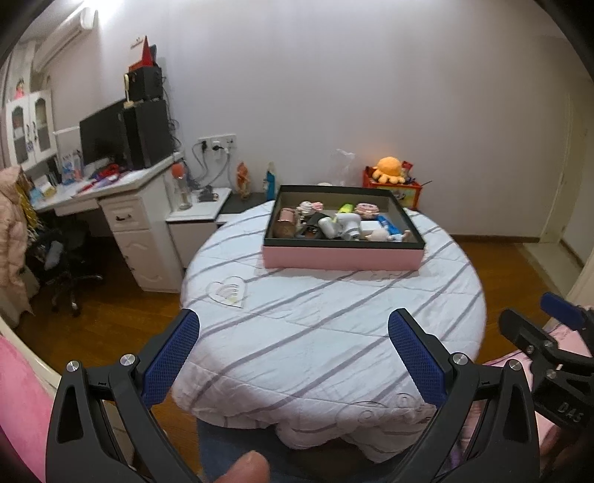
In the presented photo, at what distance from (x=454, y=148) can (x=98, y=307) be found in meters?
2.71

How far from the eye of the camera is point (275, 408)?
0.21 meters

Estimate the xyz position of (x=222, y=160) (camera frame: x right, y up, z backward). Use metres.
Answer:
(-0.428, 0.520, -1.313)

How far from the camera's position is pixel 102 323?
1024 mm

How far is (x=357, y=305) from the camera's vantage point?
1.046ft

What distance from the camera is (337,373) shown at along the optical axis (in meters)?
0.23

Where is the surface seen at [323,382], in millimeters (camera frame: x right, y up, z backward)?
(37, -158, -226)

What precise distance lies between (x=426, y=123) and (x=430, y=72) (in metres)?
0.37

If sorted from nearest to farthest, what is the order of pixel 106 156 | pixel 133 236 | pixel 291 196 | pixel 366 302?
pixel 366 302 → pixel 291 196 → pixel 133 236 → pixel 106 156

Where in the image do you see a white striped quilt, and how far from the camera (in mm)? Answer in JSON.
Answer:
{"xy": [327, 334], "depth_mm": 281}

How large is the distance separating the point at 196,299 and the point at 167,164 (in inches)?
43.28

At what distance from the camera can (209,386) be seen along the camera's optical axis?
0.25 meters

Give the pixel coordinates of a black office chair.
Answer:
[67,268]

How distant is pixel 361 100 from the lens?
1.10 metres

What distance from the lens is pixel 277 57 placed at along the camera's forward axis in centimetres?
96.5

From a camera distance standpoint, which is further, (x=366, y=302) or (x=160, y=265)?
(x=160, y=265)

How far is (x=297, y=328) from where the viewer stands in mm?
292

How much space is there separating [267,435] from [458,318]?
0.38 m

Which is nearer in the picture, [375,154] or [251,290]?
[251,290]
